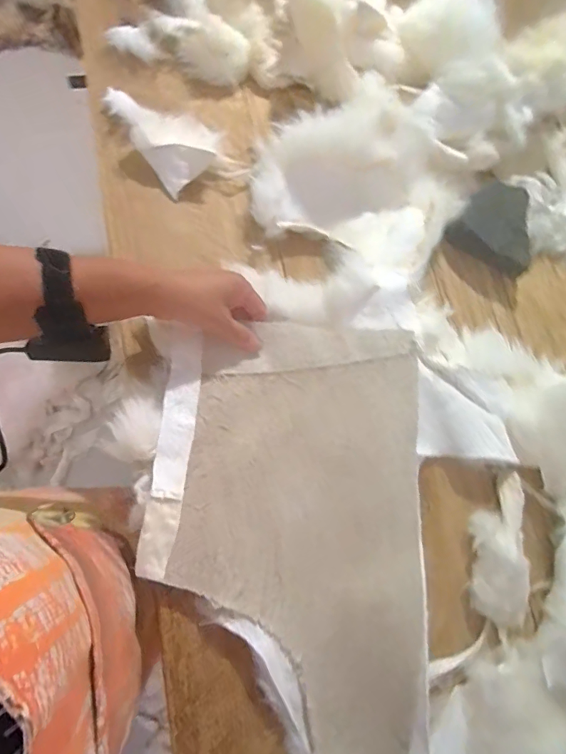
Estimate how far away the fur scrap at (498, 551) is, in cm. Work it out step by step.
Opposite edges: (504, 474), (503, 633)
Actual size ~ 16.3 cm
Apparent size = sqrt((504 - 503)**2 + (633 - 474)**2) = 159 px
Focal length ~ 420 px
Depth = focal length * actual size / apparent size = 420 * 16.3 / 159 = 43.1 cm
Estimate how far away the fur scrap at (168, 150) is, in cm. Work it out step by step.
Opposite edges: (107, 88), (182, 190)
Actual size ~ 15.1 cm
Apparent size = sqrt((182 - 107)**2 + (190 - 88)**2) = 127 px
Depth = focal length * actual size / apparent size = 420 * 15.1 / 127 = 49.9 cm
